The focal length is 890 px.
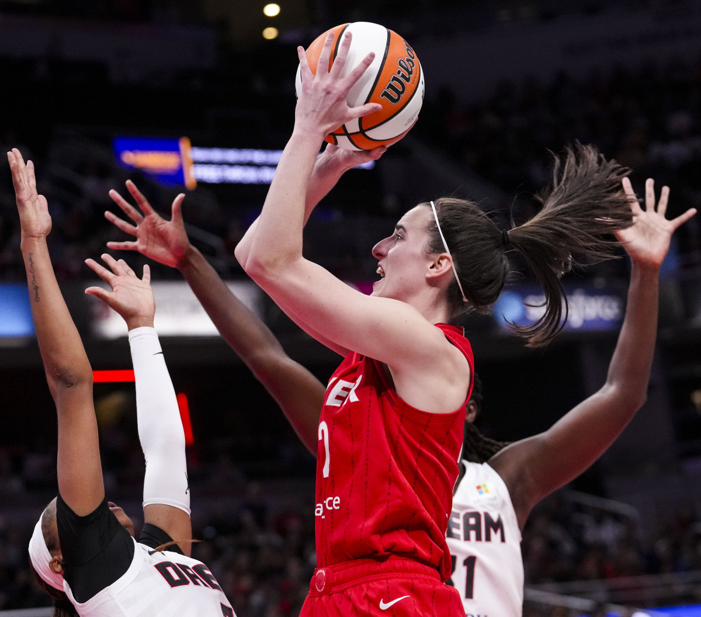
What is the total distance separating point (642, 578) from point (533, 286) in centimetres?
505

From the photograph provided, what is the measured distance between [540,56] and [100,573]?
1961 cm

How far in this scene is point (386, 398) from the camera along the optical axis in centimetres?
227

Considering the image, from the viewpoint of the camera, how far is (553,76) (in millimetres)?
19922

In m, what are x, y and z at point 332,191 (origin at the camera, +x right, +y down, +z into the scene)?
(-0.35, -2.27, 17.27)

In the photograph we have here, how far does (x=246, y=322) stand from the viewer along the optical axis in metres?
3.21

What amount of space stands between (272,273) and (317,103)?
0.45m

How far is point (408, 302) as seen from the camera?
2.42 metres

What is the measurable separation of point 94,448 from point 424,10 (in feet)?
64.1

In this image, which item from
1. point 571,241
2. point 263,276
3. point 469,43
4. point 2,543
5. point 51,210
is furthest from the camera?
point 469,43

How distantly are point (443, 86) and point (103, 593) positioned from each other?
1911 centimetres

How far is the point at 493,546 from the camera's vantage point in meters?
3.05

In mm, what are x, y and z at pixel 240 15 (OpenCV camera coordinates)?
(-2043, -5465, 16547)

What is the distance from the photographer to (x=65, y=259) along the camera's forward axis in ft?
39.9

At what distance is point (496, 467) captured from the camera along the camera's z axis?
3.24 m

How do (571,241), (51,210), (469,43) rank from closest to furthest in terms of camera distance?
(571,241) < (51,210) < (469,43)

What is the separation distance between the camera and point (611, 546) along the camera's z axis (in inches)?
503

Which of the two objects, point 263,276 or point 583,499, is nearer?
point 263,276

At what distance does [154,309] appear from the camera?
276 cm

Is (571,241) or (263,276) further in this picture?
(571,241)

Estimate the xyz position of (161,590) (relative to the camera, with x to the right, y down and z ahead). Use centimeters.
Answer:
(-48, 72, 228)

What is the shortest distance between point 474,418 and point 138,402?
4.28 feet

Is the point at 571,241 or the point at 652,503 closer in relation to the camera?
the point at 571,241
